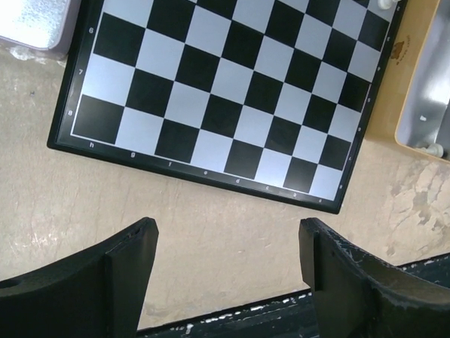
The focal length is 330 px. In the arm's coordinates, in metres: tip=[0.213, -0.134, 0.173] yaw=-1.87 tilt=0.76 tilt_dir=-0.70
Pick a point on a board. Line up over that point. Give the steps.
Board: pixel (223, 75)
Going straight down, the gripper lands at: (181, 175)
Gap right in the picture: about 0.036 m
Gap up in the picture: about 0.086 m
Picture right, in the arm's axes = (cos(yaw), sin(yaw)) = (cos(-1.87), sin(-1.87)) = (-0.295, -0.956)
Picture up, in the arm's axes = (-sin(yaw), cos(yaw)) = (0.956, -0.295)
Move = gap right * picture right + gap up * picture up = 0.036 * (-0.295, -0.956) + 0.086 * (0.956, -0.295) = (0.072, -0.060) m
New position = tip + move = (0.213, -0.134) + (0.072, -0.060) = (0.285, -0.194) m
Length of the move = sqrt(0.072^2 + (-0.060)^2) = 0.094 m
Lined up to begin with (within 0.02 m)? 0.094 >= 0.02, so no
